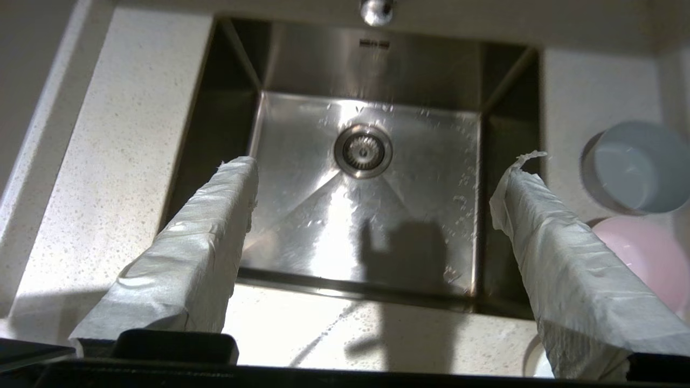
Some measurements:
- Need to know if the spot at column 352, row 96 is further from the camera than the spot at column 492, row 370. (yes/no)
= yes
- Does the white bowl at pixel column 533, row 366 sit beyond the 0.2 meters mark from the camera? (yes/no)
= yes
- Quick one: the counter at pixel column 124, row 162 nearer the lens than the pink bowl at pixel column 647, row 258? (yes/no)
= no
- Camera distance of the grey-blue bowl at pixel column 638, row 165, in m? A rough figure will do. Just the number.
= 0.47
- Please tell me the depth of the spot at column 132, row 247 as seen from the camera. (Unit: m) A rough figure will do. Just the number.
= 0.45
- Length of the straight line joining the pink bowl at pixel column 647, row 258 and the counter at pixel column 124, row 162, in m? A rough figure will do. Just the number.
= 0.69
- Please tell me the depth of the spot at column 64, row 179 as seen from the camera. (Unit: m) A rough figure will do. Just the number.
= 0.47
